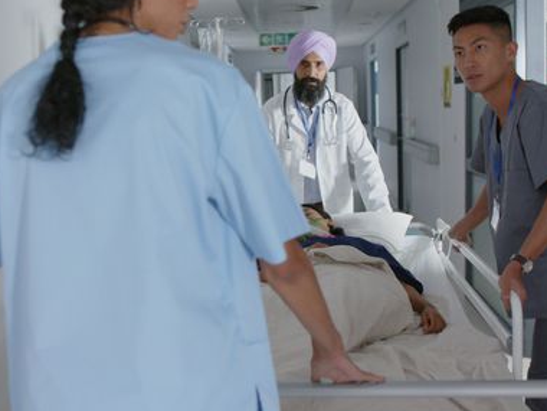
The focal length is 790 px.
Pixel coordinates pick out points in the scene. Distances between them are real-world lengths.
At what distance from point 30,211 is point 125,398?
30 centimetres

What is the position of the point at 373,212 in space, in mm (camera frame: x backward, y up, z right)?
(-3697, -33, 459)

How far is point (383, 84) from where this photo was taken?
10957 millimetres

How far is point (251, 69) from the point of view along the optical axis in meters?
15.2

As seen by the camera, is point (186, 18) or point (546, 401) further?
point (546, 401)

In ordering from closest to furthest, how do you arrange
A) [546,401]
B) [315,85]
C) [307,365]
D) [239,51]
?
[307,365] < [546,401] < [315,85] < [239,51]

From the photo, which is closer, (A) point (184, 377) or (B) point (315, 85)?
(A) point (184, 377)

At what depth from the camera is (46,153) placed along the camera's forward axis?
109 cm

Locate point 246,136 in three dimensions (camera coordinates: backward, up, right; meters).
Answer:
(-1.13, 0.10, -0.04)

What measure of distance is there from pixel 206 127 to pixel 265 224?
16 cm

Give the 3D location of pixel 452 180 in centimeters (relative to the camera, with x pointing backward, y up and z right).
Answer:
(-599, 18, 133)

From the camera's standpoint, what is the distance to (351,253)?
2730 mm

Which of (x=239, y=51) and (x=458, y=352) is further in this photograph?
(x=239, y=51)

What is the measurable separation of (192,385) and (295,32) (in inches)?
393

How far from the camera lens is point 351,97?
45.5 ft

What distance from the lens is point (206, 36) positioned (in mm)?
5447

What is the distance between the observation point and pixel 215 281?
3.77ft

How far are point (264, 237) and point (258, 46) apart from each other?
483 inches

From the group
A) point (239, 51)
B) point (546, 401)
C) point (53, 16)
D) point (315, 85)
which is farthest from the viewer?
point (239, 51)

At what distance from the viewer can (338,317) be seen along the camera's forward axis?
2274 millimetres

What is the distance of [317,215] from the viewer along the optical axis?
3446mm

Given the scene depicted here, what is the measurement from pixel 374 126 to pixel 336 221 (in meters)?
9.32

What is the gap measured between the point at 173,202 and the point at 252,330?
25 centimetres
